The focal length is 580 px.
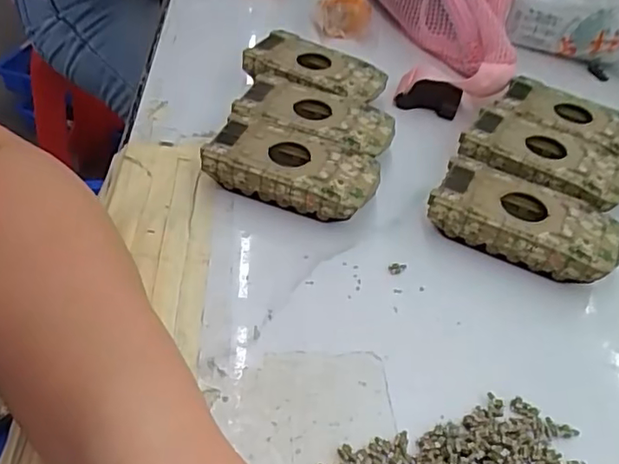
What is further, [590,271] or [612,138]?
[612,138]

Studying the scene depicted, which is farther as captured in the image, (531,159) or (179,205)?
(531,159)

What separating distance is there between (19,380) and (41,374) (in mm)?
19

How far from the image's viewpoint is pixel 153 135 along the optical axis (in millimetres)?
379

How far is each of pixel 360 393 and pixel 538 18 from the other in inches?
14.68

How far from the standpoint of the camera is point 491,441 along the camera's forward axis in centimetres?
23.8

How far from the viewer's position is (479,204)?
0.321m

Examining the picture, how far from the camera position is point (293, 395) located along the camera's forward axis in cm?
24.9

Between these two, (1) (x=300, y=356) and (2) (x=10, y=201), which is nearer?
(2) (x=10, y=201)

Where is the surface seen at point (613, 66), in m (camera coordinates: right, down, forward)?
(0.239, -0.130, 0.489)

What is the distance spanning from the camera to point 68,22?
0.883 meters

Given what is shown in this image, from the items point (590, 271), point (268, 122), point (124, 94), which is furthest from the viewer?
point (124, 94)

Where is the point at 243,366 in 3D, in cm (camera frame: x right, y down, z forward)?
(-3.0, 6.1, 25.9)

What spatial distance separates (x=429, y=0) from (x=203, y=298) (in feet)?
1.106

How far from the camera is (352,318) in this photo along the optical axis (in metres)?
0.286

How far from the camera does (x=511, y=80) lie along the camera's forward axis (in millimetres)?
424

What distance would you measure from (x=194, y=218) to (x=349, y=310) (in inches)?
4.00

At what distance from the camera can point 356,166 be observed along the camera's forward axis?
1.109 ft

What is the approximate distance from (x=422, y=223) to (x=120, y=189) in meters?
0.177

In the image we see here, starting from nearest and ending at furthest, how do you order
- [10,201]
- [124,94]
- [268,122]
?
[10,201]
[268,122]
[124,94]

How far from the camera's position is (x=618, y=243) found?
1.047ft

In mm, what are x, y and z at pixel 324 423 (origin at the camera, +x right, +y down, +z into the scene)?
(6, 81, 242)

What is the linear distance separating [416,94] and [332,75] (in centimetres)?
6.4
